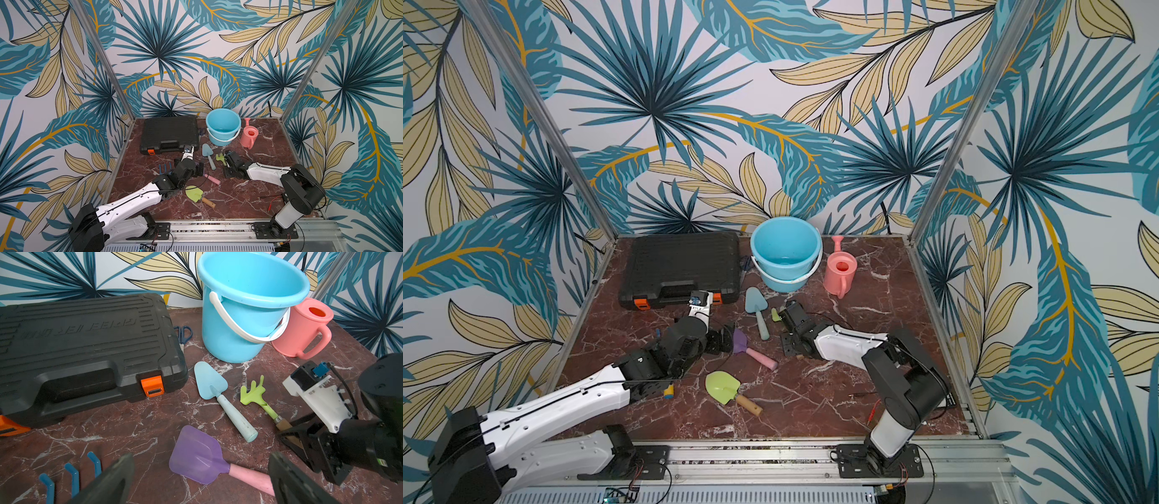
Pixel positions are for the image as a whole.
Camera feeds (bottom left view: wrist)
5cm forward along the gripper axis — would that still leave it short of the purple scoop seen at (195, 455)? Yes.
